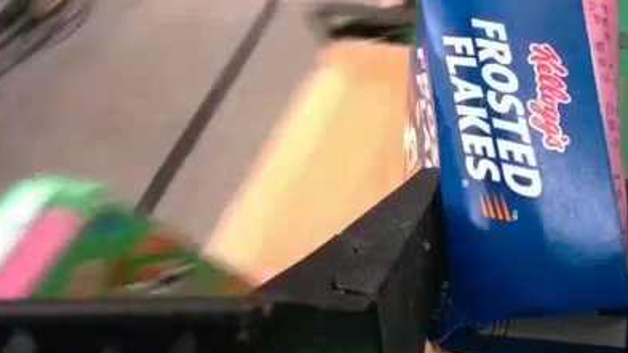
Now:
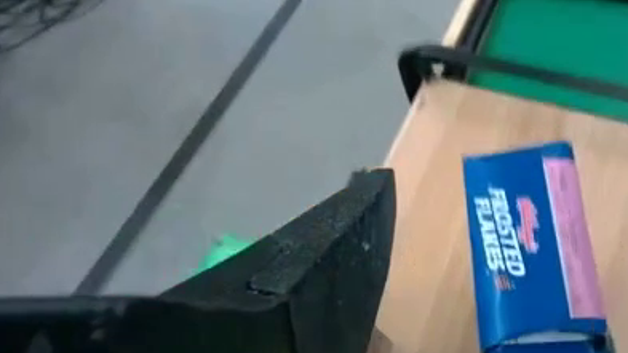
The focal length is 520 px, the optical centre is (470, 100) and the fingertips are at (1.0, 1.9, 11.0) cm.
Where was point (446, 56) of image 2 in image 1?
[365, 13]
